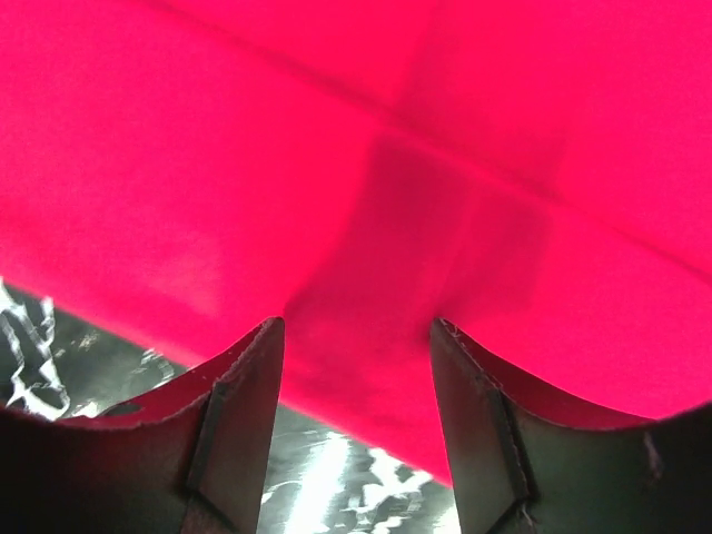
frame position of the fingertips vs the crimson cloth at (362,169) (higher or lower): lower
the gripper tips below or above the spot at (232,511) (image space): above
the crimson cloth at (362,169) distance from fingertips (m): 0.05
